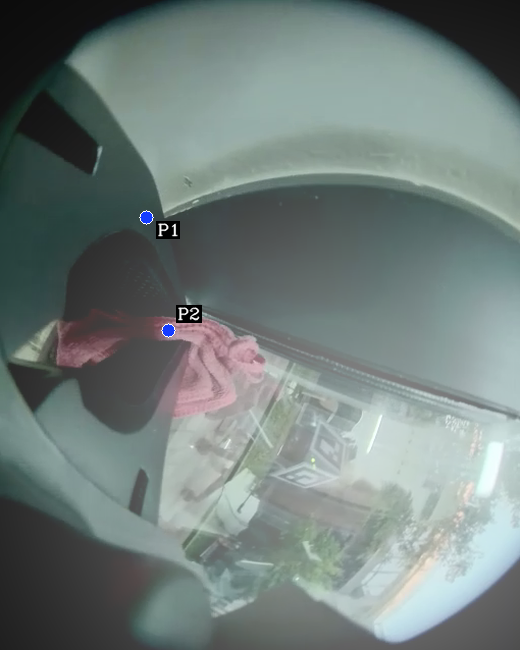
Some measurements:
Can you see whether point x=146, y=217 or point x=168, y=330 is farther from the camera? Point x=168, y=330
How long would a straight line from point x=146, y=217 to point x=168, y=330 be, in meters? 0.054 m
